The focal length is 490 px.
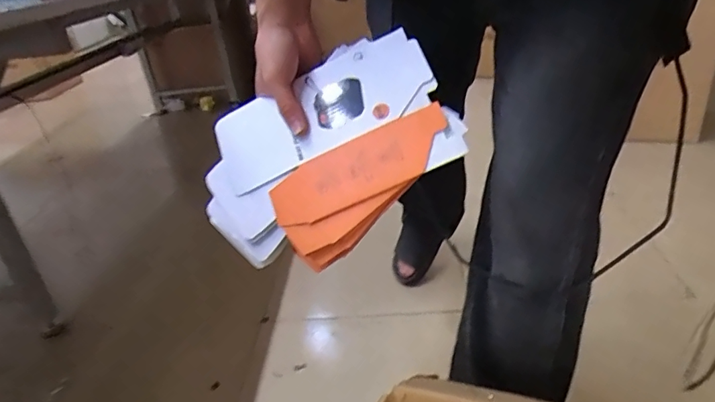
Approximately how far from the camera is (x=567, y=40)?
456 mm

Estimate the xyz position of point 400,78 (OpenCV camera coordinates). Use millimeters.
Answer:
(42, -119, 475)

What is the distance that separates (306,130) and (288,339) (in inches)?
30.93

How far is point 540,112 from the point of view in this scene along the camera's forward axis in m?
0.48

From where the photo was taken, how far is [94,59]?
5.458ft

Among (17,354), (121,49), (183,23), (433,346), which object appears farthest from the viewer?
(183,23)

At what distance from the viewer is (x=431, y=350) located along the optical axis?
103.2 cm

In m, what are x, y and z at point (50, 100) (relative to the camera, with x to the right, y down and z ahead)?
(-1.313, -0.432, 2.098)

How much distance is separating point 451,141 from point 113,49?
65.73 inches

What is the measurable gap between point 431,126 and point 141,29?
205.1 cm

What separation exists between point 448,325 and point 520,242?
0.54 m

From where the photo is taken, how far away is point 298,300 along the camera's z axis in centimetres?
119.3

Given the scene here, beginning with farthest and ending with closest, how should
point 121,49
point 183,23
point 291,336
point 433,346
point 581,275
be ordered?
point 183,23 > point 121,49 > point 291,336 > point 433,346 > point 581,275

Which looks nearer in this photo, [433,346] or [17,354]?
[433,346]

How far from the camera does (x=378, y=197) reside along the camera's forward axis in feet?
1.49

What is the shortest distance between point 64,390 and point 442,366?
2.712ft

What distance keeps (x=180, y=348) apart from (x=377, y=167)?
4.463 ft

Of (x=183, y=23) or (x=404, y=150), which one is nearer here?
(x=404, y=150)

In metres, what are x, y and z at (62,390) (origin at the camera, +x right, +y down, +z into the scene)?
(-0.645, 0.415, 1.071)

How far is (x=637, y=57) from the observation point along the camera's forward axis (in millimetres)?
451

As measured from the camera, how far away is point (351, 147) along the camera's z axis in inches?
18.36

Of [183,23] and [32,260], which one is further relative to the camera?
[183,23]

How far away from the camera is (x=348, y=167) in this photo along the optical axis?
463 mm
